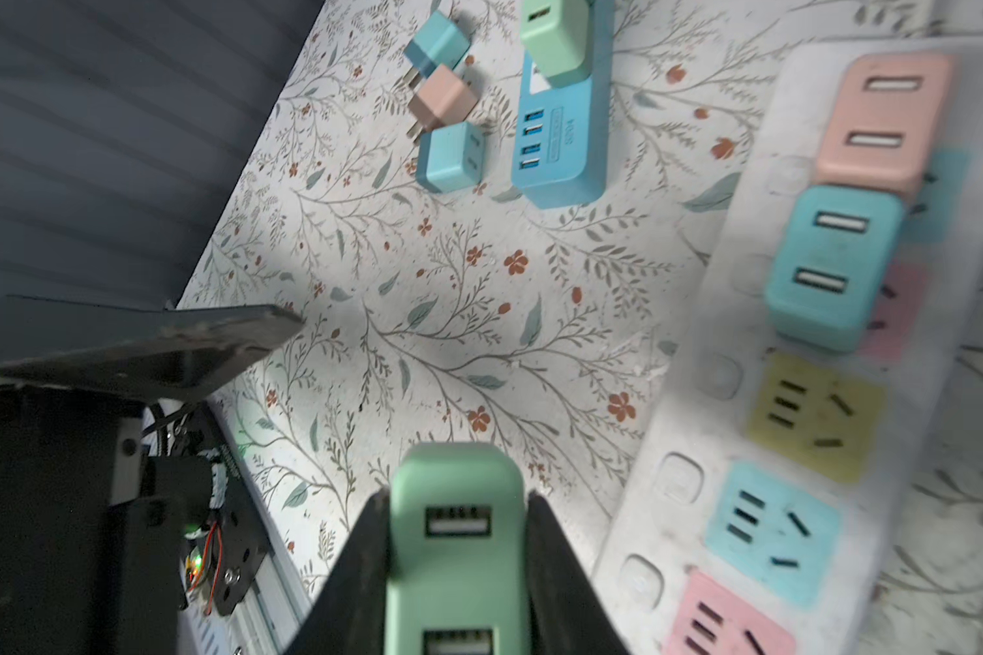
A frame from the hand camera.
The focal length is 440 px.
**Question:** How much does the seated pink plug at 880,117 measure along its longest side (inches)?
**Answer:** 1.6 in

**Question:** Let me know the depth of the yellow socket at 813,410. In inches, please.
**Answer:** 6.3 in

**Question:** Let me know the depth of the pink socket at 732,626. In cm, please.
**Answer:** 15.6 cm

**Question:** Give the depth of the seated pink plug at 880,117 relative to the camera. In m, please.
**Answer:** 0.133 m

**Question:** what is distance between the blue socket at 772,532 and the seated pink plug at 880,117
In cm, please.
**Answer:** 13.4 cm

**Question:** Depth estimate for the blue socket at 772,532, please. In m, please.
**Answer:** 0.157 m

